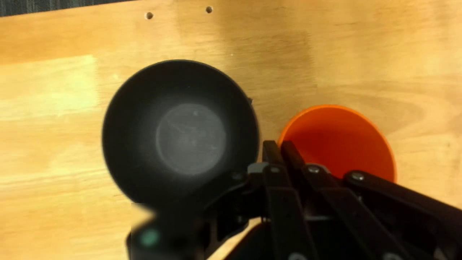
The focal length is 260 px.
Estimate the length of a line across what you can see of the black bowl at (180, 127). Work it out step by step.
Physical size ≈ 16.8 cm
Edges: (105, 161), (245, 95)
Size in pixels = √((245 - 105)² + (161 - 95)²) = 155 px
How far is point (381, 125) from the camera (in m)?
0.339
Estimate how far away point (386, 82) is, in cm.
33.9
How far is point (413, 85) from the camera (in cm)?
33.7
